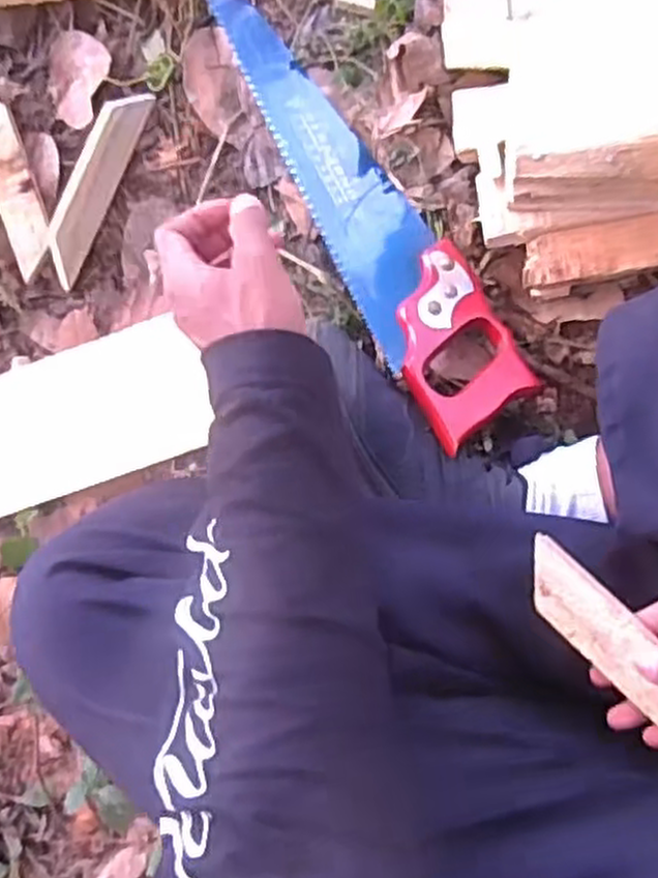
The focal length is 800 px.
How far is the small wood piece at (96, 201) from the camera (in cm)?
65.4
